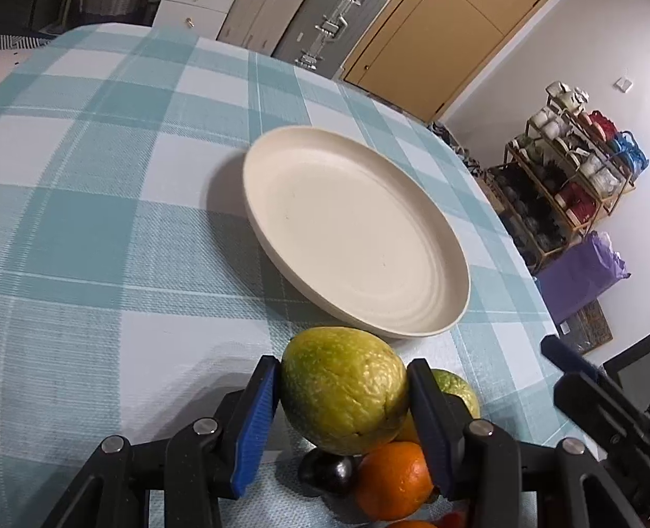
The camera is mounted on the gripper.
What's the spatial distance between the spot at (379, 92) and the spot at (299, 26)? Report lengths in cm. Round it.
Approximately 114 cm

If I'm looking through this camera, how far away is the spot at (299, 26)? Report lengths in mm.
Approximately 1289 mm

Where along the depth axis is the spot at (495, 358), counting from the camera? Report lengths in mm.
Approximately 277 mm

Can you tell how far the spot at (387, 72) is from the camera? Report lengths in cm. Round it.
Approximately 212 cm

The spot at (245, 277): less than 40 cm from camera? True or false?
True

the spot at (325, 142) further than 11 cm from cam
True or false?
True

